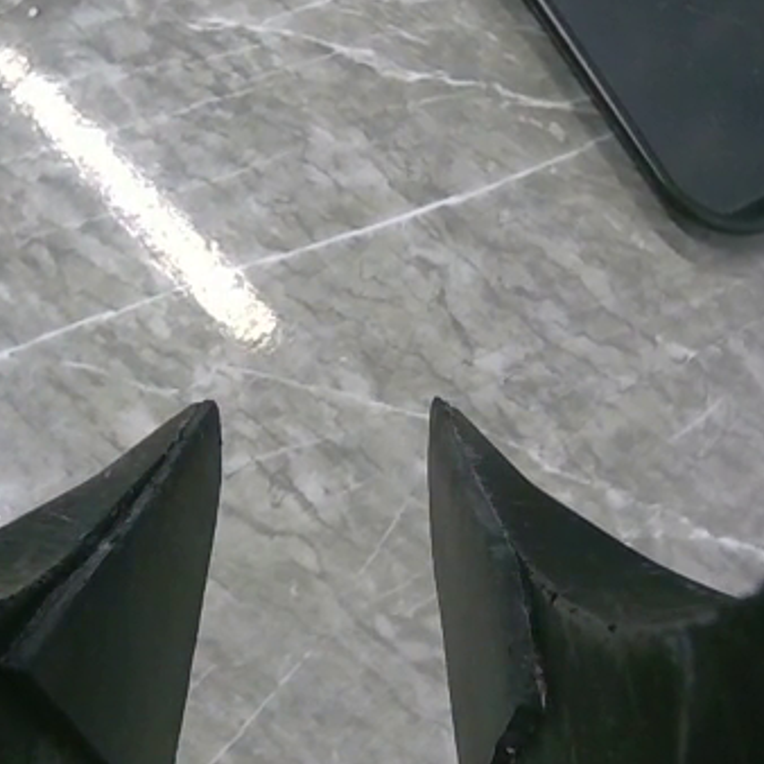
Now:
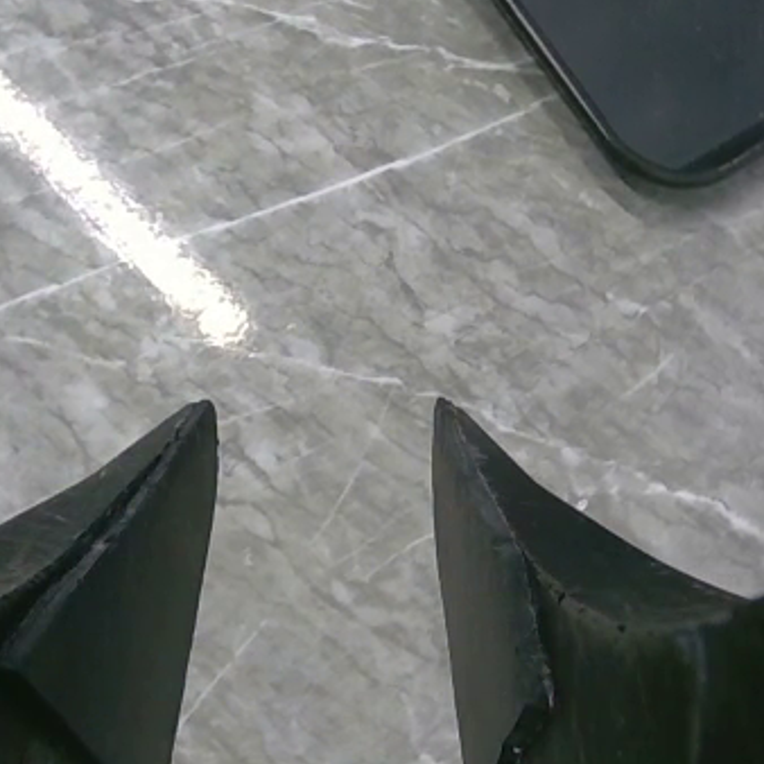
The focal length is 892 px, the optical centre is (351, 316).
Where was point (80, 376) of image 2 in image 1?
[133, 402]
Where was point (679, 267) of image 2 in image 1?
[729, 312]
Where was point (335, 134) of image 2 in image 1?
[390, 168]
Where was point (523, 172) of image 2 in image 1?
[576, 212]
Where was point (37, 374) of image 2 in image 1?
[91, 399]
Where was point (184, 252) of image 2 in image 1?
[239, 282]
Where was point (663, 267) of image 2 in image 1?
[713, 312]
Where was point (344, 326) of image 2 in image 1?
[395, 361]
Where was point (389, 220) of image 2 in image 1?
[442, 256]
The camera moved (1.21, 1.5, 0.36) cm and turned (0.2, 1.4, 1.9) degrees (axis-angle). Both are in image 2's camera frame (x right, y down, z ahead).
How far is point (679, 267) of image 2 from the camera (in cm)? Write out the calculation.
In image 1: (729, 312)
Lens distortion: small
With the camera's turn undone = (729, 312) rotated by (-0.2, -1.4, -1.9) degrees = (703, 303)
Parallax in y = 303 - 267 = 36 px
Pixels from centre = 303 - 316 = -13 px
Depth = (focal length * move down - pixels from centre * move ahead) / parallax = (892 * 1.5 - (-13) * 0.36) / 36 = (1338 - (-4.68)) / 36 = 1342.68 / 36 = 37.3 cm
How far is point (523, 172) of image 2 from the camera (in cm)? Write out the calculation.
In image 1: (576, 212)
Lens distortion: small
With the camera's turn undone = (576, 212) rotated by (-0.2, -1.4, -1.9) degrees = (549, 209)
Parallax in y = 209 - 172 = 37 px
Pixels from centre = 209 - 316 = -107 px
Depth = (focal length * move down - pixels from centre * move ahead) / parallax = (892 * 1.5 - (-107) * 0.36) / 37 = (1338 - (-38.52)) / 37 = 1376.52 / 37 = 37.2 cm
